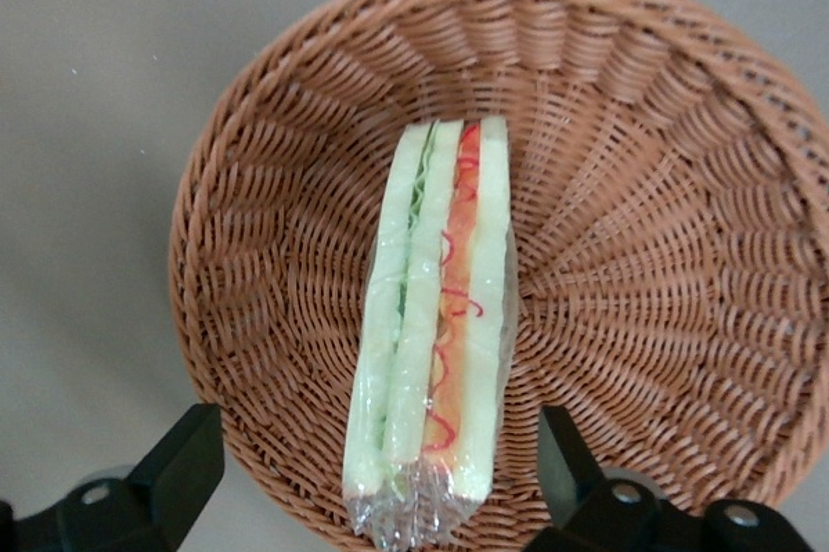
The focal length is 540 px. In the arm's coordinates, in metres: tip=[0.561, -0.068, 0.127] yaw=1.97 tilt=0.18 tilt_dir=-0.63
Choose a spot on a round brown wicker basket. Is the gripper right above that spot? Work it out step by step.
Round brown wicker basket: at (687, 212)
Going straight down, the gripper lands at: (394, 388)
Offset right in the picture: about 0.116 m
Offset up in the picture: about 0.041 m
Picture right, in the arm's axes = (cos(yaw), sin(yaw)) = (cos(1.97), sin(1.97)) = (-0.389, 0.921)
Picture up, in the arm's axes = (-sin(yaw), cos(yaw)) = (-0.921, -0.389)
Move = offset right * picture right + offset up * picture up = 0.116 * (-0.389, 0.921) + 0.041 * (-0.921, -0.389) = (-0.083, 0.091) m
Target = tip + move = (0.561, -0.068) + (-0.083, 0.091) = (0.478, 0.023) m
Length of the move = sqrt((-0.083)^2 + 0.091^2) = 0.123 m
Lined up (within 0.02 m)? 0.123 >= 0.02, so no
